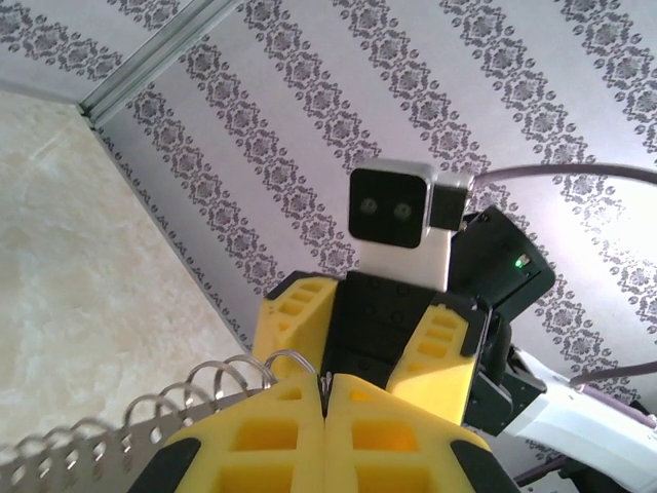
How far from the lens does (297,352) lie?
169 millimetres

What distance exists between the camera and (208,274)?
2.527 ft

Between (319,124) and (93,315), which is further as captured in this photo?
(319,124)

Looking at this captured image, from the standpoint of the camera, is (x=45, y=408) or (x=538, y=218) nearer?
(x=45, y=408)

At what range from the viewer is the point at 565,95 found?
0.622m

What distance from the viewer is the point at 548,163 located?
2.111 ft

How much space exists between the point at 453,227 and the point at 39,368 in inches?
15.08

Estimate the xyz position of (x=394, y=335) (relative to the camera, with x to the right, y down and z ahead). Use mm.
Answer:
(39, 46, 218)

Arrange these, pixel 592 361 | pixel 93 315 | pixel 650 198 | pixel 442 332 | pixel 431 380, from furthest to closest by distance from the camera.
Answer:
pixel 592 361
pixel 650 198
pixel 93 315
pixel 442 332
pixel 431 380

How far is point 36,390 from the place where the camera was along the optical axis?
353mm

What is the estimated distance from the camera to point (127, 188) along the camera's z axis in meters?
0.660

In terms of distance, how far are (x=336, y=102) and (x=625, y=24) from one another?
0.443m

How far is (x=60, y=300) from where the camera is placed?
426mm

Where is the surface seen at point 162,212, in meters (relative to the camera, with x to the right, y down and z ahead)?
(-0.302, -0.072, 0.765)

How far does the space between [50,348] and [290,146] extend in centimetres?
47.1

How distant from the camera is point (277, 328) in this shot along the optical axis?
0.168 m

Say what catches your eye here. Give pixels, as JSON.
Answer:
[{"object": "keyring", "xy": [123, 437]}]

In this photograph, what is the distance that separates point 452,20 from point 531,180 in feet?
0.933
